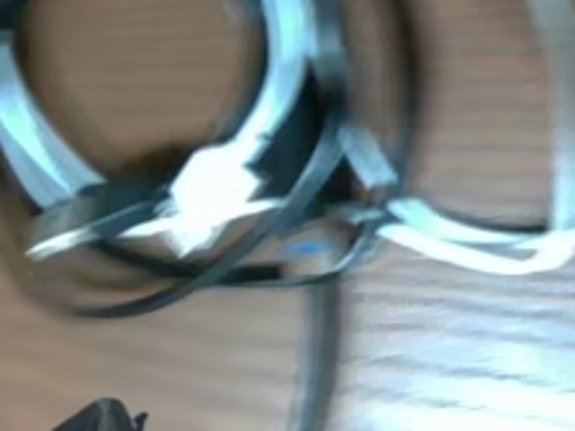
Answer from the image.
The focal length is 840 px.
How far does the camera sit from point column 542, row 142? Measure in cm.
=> approx. 17.7 cm
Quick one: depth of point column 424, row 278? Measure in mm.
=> approx. 194 mm
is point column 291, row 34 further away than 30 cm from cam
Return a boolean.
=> false
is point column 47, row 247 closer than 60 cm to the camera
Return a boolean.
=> true
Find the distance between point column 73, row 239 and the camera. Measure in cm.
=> approx. 23.7 cm
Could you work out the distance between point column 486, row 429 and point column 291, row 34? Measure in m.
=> approx. 0.102 m
